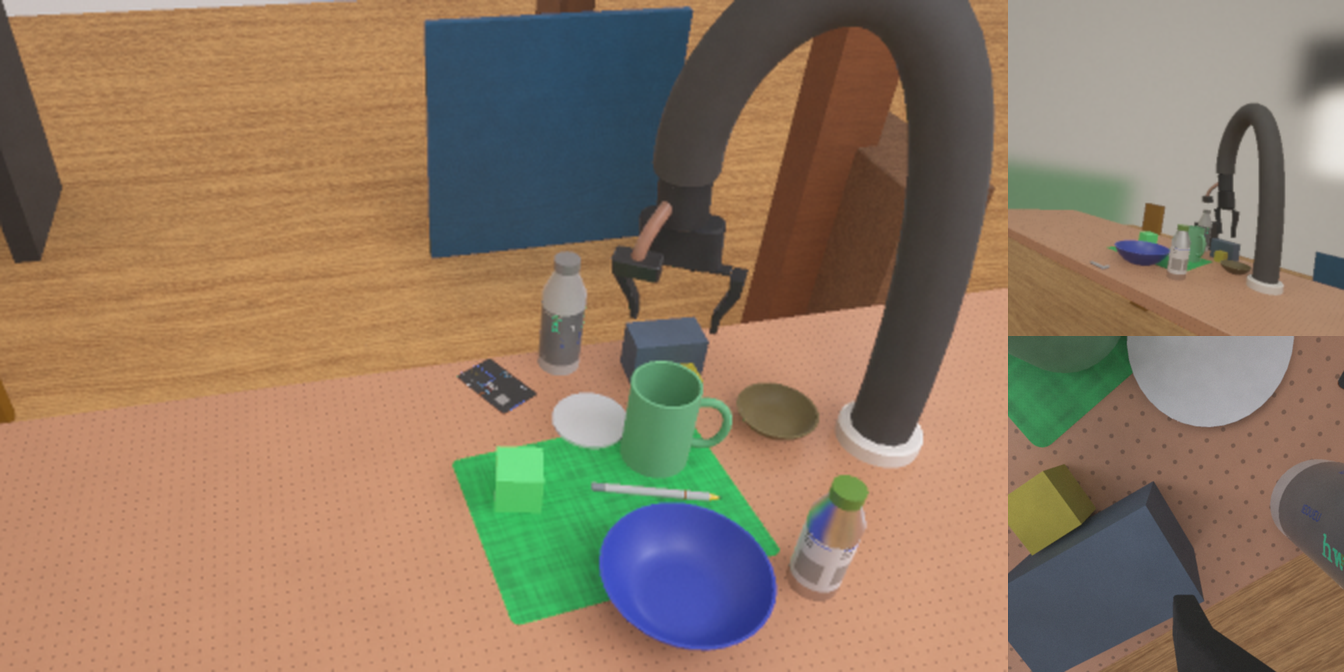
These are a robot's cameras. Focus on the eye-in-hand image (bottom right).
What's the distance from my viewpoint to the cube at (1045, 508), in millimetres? About 151 mm
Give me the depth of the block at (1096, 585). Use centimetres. About 13.0 cm
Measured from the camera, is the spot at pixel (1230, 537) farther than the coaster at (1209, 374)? Yes
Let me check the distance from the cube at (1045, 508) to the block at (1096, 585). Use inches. About 2.0 in
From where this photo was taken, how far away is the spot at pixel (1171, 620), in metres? About 0.203 m
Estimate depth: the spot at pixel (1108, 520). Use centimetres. About 13.7 cm
